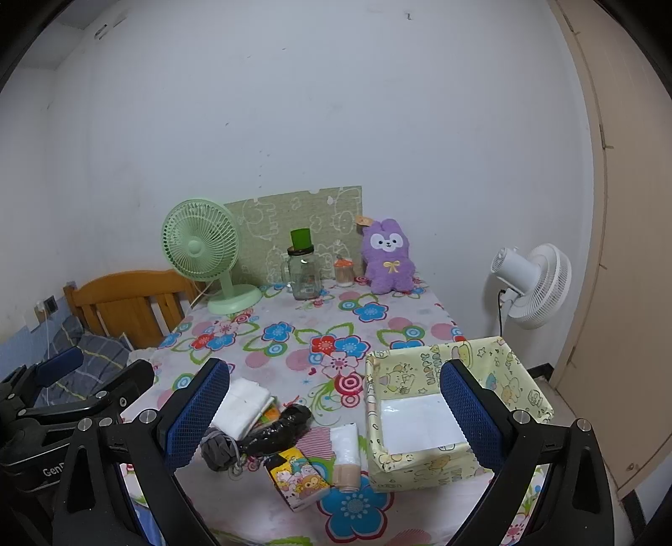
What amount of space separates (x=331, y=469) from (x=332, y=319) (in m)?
0.373

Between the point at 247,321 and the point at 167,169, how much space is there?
0.605 m

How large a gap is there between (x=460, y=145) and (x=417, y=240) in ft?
1.165

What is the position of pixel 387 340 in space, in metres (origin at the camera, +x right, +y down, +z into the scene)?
(0.106, 0.105, 0.502)

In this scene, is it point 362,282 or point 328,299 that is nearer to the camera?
point 328,299

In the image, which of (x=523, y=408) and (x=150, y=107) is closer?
(x=523, y=408)

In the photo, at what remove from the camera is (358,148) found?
68.3cm

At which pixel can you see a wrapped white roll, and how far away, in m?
(347, 452), 0.270 m

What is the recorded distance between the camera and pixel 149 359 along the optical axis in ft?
1.617

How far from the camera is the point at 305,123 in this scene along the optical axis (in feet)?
2.135

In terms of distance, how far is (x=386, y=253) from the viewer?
0.687 meters

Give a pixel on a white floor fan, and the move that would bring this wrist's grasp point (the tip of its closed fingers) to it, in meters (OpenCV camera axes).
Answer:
(531, 286), offset (0.614, -0.042, 0.503)

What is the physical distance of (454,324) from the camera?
521 millimetres

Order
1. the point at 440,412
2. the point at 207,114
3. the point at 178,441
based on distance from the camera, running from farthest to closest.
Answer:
the point at 207,114
the point at 440,412
the point at 178,441

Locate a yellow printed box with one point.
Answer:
(445, 416)

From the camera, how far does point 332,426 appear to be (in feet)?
1.075

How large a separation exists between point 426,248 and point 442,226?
9.4 centimetres

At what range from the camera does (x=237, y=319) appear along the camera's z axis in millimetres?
647

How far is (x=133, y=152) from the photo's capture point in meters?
0.639

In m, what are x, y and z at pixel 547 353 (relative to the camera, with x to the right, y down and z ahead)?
(1.148, 0.354, 1.005)
